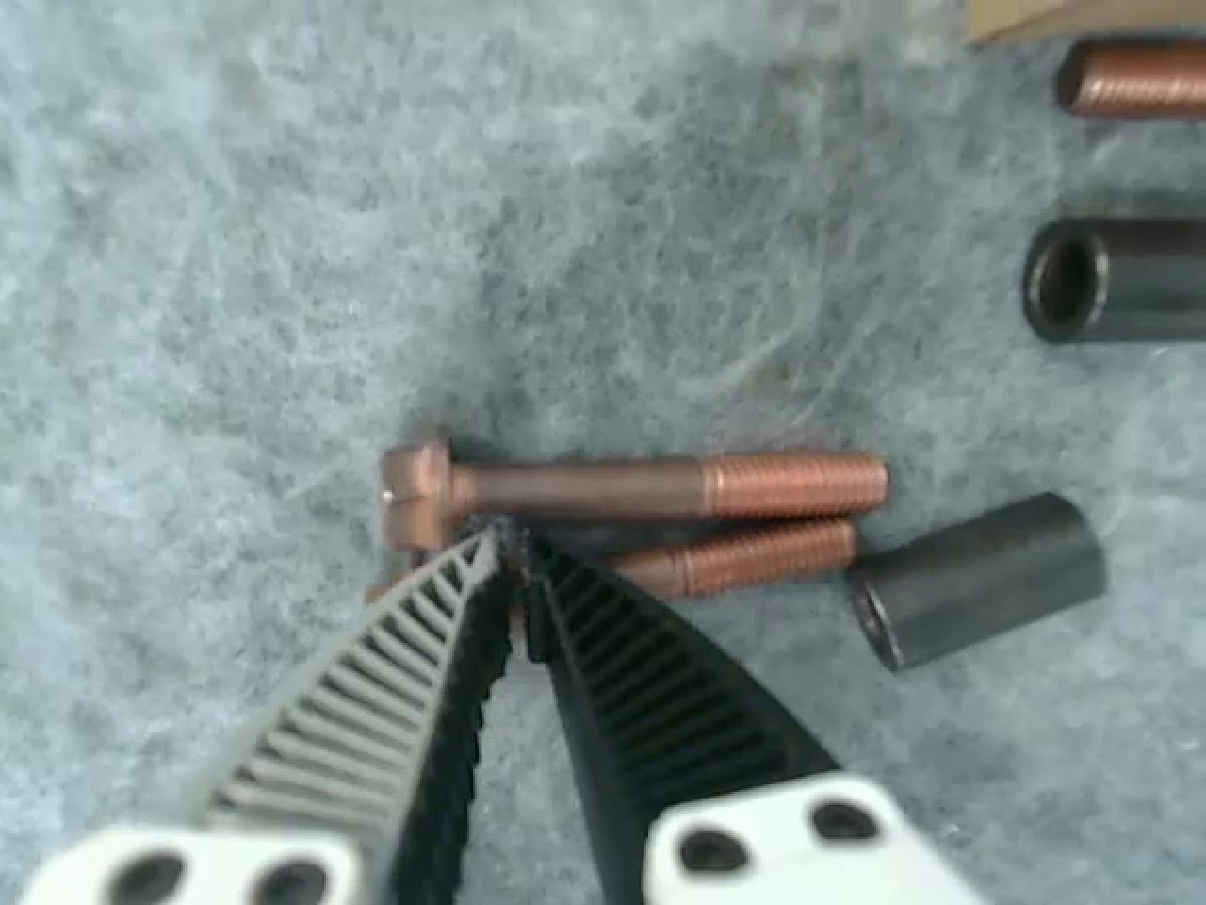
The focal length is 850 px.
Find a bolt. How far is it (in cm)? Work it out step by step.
Pixel: (428, 494)
Opposite edges: (383, 499), (875, 456)
Span in pixels = √((875 - 383)² + (499 - 456)²) = 494 px
True span ≈ 7.4 cm
Distance from the camera = focal length · true span / span in pixels = 850 · 7.4 / 494 = 12.7 cm
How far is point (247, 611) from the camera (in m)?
0.13
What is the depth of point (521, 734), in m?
0.14
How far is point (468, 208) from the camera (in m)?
0.12
